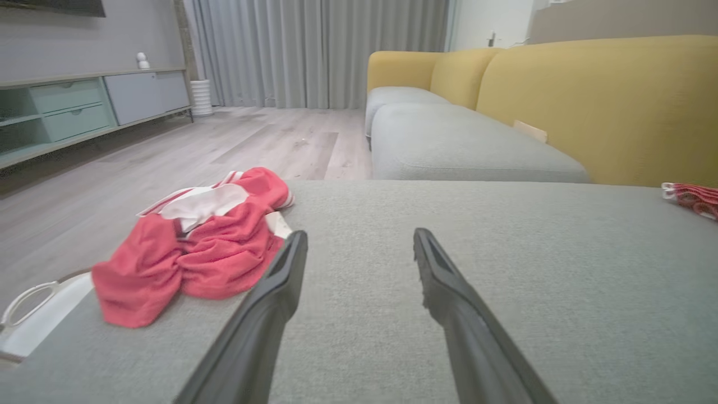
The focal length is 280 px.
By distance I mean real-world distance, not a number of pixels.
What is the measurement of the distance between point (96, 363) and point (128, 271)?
2.97 inches

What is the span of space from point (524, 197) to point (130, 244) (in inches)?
20.55

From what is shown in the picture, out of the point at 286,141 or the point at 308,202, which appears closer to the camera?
the point at 308,202

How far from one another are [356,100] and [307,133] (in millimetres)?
1594

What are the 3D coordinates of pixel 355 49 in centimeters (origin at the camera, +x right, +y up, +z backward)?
(-4.1, 208.7, -344.5)

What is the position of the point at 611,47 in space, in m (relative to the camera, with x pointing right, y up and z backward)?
(0.738, 0.485, -0.757)

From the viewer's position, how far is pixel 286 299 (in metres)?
0.080

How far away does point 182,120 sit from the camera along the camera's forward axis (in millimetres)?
2855

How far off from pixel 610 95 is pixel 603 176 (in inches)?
8.90

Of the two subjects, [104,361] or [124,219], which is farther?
[124,219]

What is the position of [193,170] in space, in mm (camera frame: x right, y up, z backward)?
(-966, 252, -1584)

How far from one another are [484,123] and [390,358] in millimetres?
1142

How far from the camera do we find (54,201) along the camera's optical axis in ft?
4.014

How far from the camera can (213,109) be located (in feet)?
11.736

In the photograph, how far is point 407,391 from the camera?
0.192 m

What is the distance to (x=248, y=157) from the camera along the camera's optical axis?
1806 mm

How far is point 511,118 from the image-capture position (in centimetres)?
123.5

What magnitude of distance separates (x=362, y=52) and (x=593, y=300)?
12.683 feet

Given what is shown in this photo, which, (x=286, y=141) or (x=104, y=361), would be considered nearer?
(x=104, y=361)

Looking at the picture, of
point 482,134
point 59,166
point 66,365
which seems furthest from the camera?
point 59,166

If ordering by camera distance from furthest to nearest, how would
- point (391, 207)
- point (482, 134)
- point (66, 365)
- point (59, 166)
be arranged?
point (59, 166) → point (482, 134) → point (391, 207) → point (66, 365)

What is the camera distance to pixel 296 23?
3.289 m

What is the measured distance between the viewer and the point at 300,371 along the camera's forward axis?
0.202 m
